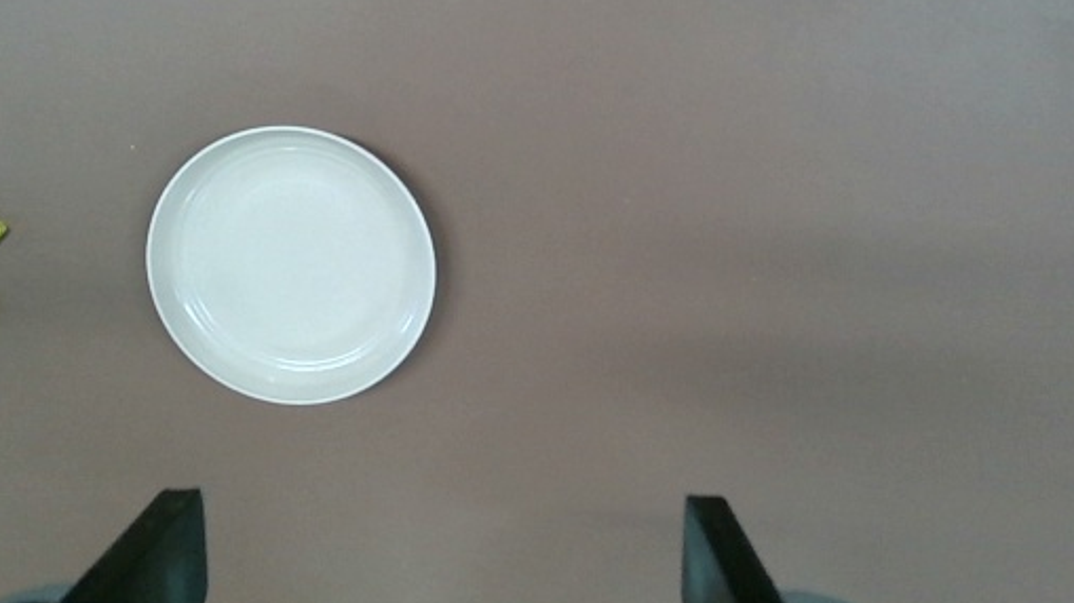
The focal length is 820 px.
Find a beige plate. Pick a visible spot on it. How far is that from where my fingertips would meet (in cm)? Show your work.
Where the fingertips would meet: pixel (451, 513), depth ~ 16.4 cm
Beige plate: pixel (292, 264), depth ~ 57.9 cm
Forward = object depth - fingertip depth = 57.9 - 16.4 = 41.5 cm
Right of the fingertips ~ -14.0 cm
Down from the fingertips ~ -2.5 cm
Straight-line distance = sqrt(forward**2 + right**2 + down**2) = sqrt(41.5**2 + (-14.0)**2 + (-2.5)**2) = 43.9 cm
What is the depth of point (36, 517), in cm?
63.1
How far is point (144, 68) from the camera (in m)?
0.55
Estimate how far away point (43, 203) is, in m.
0.57
